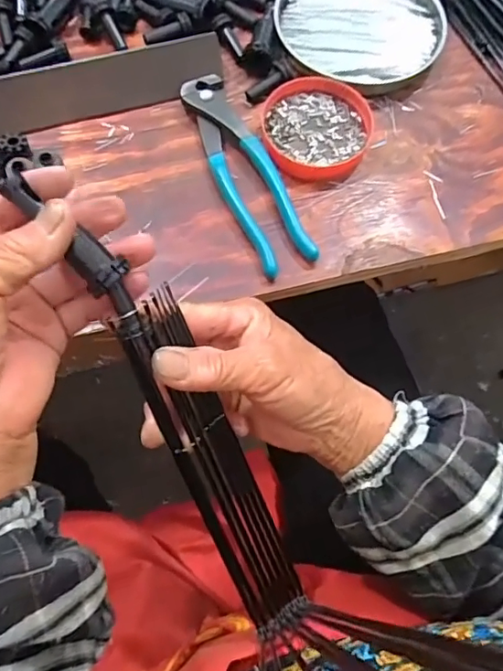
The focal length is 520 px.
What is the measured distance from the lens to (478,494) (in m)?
0.272

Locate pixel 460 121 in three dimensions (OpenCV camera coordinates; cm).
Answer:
(16.3, -16.7, 40.8)

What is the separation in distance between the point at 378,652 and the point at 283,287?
0.216 meters

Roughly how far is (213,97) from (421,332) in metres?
0.913

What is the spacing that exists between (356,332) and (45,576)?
1.309 ft

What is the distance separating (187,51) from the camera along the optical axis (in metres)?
0.400

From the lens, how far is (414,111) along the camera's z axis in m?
0.410

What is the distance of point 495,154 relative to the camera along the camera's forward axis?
39.6 centimetres

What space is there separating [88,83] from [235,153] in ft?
0.419

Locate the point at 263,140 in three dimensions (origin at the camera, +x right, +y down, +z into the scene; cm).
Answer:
(0.9, -14.2, 38.1)

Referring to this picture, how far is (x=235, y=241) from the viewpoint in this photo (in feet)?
1.188

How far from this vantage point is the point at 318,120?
39.6cm

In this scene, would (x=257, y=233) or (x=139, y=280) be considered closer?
(x=139, y=280)

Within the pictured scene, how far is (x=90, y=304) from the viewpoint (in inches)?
10.82

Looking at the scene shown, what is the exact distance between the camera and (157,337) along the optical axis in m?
0.265

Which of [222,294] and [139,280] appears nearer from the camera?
[139,280]

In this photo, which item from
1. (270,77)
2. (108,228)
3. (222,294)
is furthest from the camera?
(270,77)

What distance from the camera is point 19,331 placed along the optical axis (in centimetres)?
25.5

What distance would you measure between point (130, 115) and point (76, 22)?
9.6cm

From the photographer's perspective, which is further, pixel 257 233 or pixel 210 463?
pixel 257 233

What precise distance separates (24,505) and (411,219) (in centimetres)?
30.3

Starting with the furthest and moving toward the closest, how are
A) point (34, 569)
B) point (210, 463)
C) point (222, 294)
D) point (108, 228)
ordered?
1. point (222, 294)
2. point (210, 463)
3. point (108, 228)
4. point (34, 569)

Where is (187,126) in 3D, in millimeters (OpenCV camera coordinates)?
(-48, -159, 398)
